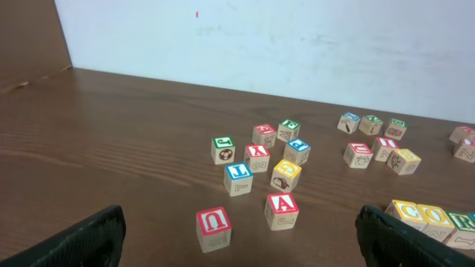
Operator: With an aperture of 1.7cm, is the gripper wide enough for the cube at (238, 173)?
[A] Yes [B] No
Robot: [B] No
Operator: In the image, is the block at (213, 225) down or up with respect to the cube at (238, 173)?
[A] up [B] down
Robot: [B] down
